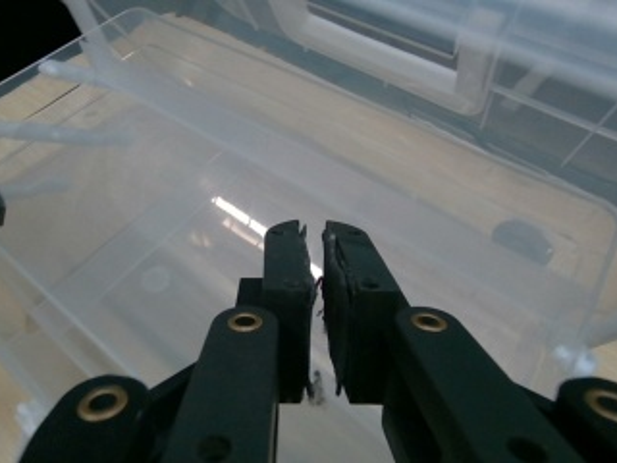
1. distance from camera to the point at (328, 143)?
Approx. 44.5 cm.
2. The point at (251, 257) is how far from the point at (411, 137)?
Approx. 22.4 cm.
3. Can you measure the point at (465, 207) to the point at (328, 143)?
Approx. 14.9 cm.
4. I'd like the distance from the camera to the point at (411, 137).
Approx. 45.7 cm.
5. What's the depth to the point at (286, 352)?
Approx. 8.1 cm.
